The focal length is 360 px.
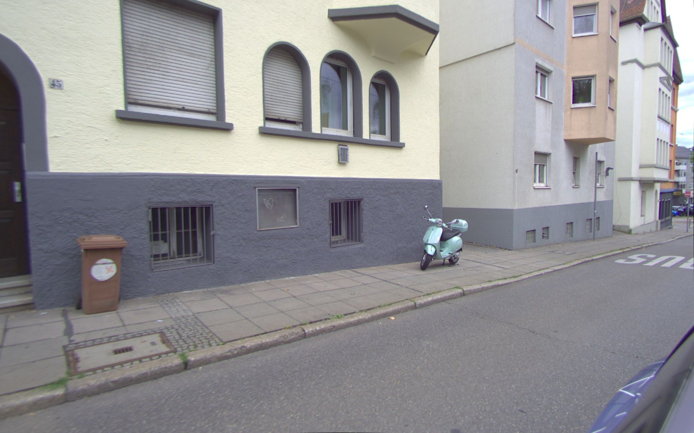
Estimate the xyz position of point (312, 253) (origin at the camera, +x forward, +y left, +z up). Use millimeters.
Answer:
(7010, 586, -783)

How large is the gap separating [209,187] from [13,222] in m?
2.47

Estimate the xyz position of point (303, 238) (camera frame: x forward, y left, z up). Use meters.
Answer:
(6.88, 0.76, -0.48)

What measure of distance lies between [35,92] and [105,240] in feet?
6.34

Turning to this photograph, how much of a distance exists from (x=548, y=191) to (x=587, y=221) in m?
5.12

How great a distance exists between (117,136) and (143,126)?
14.5 inches

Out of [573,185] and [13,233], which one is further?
[573,185]

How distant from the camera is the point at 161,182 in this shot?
206 inches

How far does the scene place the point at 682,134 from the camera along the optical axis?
39.2 m

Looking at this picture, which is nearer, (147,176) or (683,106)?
(147,176)

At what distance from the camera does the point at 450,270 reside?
8.21m

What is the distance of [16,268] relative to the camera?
4.75 meters

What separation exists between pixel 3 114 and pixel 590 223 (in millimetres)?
21363

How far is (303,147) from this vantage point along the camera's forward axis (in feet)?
22.8

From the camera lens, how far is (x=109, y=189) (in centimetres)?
483

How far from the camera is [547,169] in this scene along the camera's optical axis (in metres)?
14.6

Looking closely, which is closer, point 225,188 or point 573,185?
point 225,188

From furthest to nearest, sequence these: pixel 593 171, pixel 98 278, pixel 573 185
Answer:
pixel 593 171
pixel 573 185
pixel 98 278

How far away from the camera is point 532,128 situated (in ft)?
43.1

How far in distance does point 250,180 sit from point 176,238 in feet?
4.85

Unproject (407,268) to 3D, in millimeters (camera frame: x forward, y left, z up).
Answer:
(8165, -1479, -1228)

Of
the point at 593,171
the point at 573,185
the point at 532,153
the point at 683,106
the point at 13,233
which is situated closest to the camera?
the point at 13,233

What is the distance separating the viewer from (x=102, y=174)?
4.81 meters
